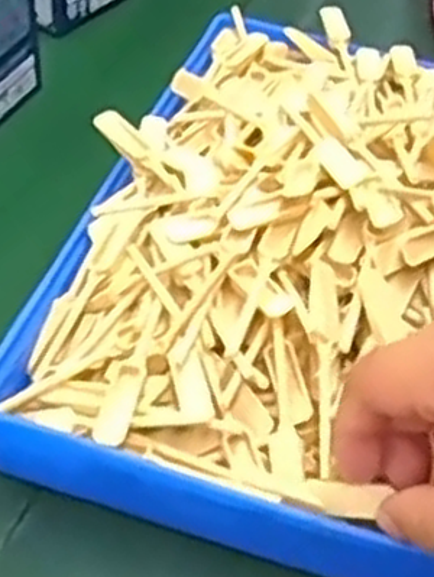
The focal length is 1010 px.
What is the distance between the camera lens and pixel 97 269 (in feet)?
1.45

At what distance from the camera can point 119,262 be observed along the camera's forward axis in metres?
0.44

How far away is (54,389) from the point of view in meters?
0.41

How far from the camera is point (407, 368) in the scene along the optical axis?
32.1 centimetres

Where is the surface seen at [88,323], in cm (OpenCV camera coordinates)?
(-5.5, 1.5, 43.8)

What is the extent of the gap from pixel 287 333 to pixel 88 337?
0.09 metres

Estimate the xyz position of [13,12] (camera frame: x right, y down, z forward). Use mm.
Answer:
(-112, -153, 558)

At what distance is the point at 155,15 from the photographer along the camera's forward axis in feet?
2.54

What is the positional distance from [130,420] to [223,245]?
0.08 metres

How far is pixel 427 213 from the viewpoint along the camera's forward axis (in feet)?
1.41

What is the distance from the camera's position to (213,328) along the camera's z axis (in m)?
0.41

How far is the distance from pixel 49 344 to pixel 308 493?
0.427 ft

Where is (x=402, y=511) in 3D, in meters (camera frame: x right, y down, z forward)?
(0.064, 0.077, 0.346)

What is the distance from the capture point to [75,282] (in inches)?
17.34

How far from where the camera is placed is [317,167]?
0.44 metres

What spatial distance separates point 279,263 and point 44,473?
0.418ft

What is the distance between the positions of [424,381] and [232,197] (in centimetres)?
14.8
